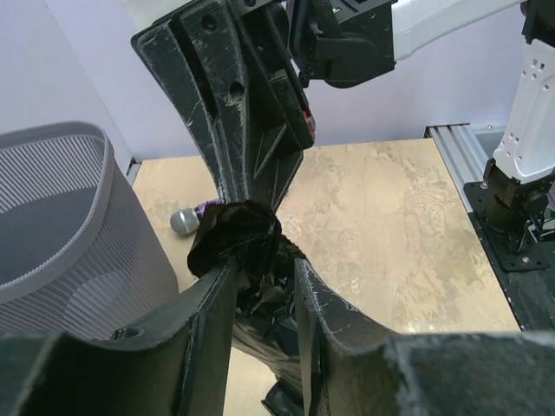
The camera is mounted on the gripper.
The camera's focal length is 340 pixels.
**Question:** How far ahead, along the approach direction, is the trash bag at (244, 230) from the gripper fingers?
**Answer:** Roughly 1.2 centimeters ahead of the tips.

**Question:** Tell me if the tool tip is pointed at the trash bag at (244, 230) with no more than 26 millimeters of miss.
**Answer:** yes

